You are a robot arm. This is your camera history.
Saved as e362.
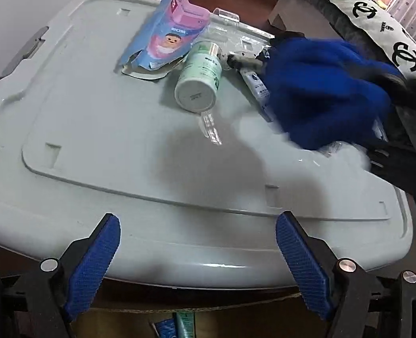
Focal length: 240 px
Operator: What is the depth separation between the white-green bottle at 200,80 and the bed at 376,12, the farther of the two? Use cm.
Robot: Roughly 29 cm
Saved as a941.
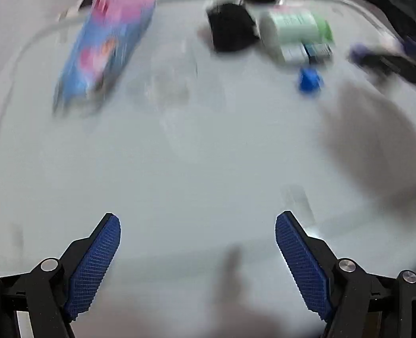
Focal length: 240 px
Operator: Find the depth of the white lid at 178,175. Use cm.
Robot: Roughly 18 cm
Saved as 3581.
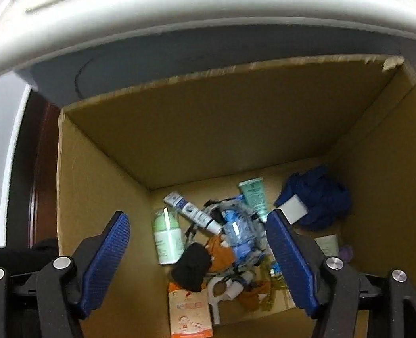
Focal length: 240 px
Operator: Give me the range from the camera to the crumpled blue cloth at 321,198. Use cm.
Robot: Roughly 39 cm
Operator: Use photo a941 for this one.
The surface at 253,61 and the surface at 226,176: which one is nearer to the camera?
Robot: The surface at 226,176
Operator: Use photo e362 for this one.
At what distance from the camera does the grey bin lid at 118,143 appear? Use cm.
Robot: Roughly 22 cm
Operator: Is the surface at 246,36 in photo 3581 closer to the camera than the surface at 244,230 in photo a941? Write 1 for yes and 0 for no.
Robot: 0
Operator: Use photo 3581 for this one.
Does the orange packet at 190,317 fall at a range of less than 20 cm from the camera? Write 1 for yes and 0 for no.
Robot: 0
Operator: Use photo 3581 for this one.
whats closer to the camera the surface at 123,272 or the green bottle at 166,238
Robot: The surface at 123,272
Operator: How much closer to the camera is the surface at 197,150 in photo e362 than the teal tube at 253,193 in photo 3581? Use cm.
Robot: 19 cm
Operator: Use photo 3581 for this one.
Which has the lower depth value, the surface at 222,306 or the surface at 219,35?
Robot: The surface at 219,35
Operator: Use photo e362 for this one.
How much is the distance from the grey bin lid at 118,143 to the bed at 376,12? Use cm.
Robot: Roughly 88 cm
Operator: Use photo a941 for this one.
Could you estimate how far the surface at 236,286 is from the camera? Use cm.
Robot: Roughly 14 cm
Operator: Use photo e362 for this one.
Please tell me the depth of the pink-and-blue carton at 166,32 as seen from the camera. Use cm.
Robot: Roughly 29 cm
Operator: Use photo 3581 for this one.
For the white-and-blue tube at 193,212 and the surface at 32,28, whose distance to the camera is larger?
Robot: The white-and-blue tube at 193,212
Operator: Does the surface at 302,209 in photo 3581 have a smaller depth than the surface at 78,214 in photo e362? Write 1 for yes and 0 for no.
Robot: 0
